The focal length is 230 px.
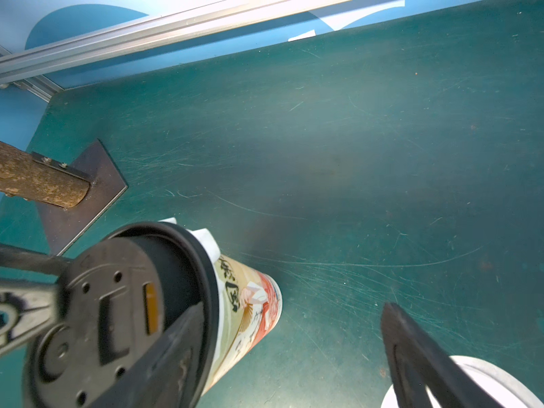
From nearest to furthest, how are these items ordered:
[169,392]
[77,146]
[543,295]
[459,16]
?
[169,392] < [543,295] < [459,16] < [77,146]

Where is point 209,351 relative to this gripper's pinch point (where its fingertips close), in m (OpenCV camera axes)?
(-0.034, 0.013, 0.007)

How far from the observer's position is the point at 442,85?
0.286 metres

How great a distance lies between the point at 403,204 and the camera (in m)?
0.253

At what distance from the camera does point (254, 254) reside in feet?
0.943

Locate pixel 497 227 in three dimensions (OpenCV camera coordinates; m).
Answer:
(0.230, 0.022, 0.219)

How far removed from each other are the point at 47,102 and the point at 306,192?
2.165 ft

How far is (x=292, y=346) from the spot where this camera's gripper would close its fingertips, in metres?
0.172

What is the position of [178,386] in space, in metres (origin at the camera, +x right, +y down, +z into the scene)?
(-0.033, 0.061, 0.087)

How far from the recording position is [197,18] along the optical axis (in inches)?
14.63

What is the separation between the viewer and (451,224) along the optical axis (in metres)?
0.232

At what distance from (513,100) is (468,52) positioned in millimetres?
90

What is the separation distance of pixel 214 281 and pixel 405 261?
0.679 ft

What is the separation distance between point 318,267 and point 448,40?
0.355 meters

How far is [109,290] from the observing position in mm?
109

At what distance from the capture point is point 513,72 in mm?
263

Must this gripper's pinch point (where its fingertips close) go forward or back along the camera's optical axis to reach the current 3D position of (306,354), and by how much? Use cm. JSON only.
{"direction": "forward", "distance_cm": 13.9}

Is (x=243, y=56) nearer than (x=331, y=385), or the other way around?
(x=331, y=385)

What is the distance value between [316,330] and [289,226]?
0.359ft

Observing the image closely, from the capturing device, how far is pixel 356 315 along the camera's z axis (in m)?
0.233

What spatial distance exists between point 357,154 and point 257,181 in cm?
13.8

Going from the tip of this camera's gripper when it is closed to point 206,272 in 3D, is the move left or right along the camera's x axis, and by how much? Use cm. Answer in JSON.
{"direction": "left", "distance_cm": 3.8}

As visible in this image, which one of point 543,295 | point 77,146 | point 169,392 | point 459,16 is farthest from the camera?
point 77,146

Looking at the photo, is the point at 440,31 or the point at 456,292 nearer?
the point at 456,292

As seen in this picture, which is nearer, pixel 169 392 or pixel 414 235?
pixel 169 392

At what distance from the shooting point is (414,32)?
326 millimetres

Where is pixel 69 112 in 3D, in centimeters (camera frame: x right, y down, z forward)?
(-43.4, -18.4, 51.7)
